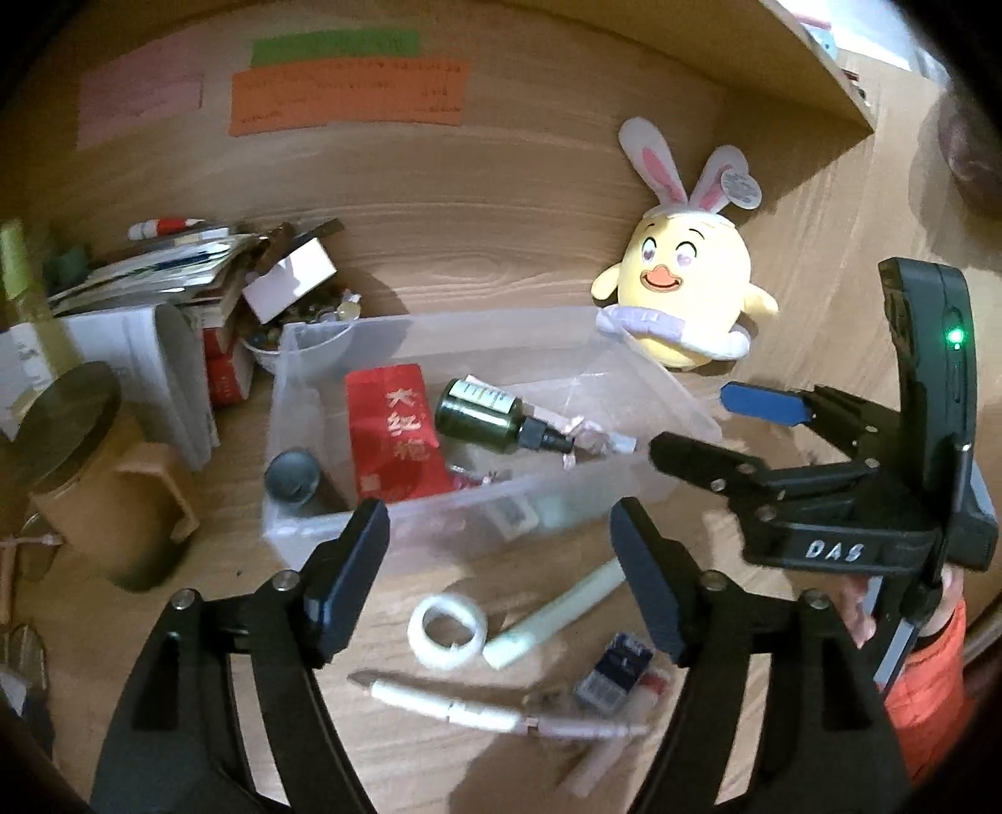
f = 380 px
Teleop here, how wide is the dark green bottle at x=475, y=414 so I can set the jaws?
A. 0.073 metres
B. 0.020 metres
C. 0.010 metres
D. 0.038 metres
D
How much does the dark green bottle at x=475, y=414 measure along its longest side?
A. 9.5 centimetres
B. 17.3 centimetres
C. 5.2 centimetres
A
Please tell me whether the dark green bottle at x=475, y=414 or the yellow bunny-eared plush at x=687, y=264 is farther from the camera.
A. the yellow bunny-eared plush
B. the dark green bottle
A
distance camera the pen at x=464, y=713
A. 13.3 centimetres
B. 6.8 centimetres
A
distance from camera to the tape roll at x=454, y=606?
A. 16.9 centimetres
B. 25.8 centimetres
A
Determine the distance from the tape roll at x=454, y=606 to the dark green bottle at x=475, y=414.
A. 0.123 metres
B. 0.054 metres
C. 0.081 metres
A
